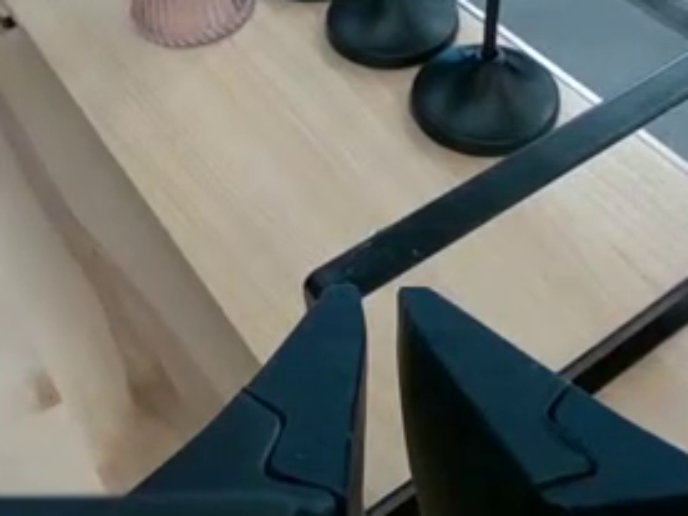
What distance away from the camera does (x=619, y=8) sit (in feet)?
5.841

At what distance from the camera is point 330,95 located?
389 millimetres

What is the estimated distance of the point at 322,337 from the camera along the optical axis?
0.290 feet

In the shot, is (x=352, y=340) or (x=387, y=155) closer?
(x=352, y=340)

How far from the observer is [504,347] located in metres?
0.087

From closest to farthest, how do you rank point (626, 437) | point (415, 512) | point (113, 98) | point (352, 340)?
point (626, 437) → point (352, 340) → point (415, 512) → point (113, 98)

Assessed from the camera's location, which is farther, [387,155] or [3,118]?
[3,118]

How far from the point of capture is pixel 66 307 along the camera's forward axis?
380 millimetres

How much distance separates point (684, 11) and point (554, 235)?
1.655 metres

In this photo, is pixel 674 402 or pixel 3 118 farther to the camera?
pixel 3 118

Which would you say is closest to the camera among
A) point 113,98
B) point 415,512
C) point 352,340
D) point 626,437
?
point 626,437

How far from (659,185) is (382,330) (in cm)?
13.6

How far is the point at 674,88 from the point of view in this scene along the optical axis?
0.632ft

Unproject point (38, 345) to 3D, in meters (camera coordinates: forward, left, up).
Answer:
(0.369, 0.139, -0.039)

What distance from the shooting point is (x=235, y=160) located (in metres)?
0.368

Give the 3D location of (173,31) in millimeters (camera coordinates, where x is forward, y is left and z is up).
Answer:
(420, 90, 120)

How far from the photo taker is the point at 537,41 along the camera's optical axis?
5.680 feet

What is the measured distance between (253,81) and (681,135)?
1.341 meters

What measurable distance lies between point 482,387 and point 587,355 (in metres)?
0.242

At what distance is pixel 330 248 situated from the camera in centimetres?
33.6

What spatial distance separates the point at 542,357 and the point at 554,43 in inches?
61.20

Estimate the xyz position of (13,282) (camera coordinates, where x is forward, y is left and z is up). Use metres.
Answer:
(0.390, 0.159, -0.012)
